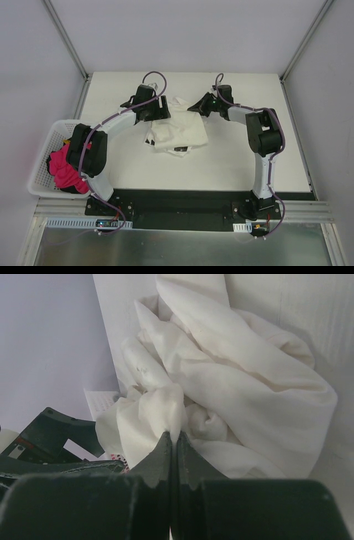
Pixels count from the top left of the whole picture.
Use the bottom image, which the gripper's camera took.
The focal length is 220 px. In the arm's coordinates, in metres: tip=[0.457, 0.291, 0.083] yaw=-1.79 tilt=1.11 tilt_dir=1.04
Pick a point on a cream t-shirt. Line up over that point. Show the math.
Cream t-shirt: pixel (232, 385)
Where the gripper would land: (202, 426)
Error right in the picture ≈ -0.002 m
Error up in the picture ≈ 0.027 m
Picture right, in the arm's axes = (cos(yaw), sin(yaw)) = (cos(-1.79), sin(-1.79)) = (-0.217, -0.976)
Picture up, in the arm's axes = (-sin(yaw), cos(yaw)) = (0.976, -0.217)
Move = error right × picture right + error up × picture up = -0.002 × (-0.217, -0.976) + 0.027 × (0.976, -0.217) = (0.027, -0.004) m
New position = tip + move = (0.457, 0.291) + (0.027, -0.004) = (0.484, 0.287) m
Distance to move = √(0.027² + (-0.004)²) = 0.027 m
Lined up to begin with (within 0.02 m)? 0.027 ≥ 0.02, so no
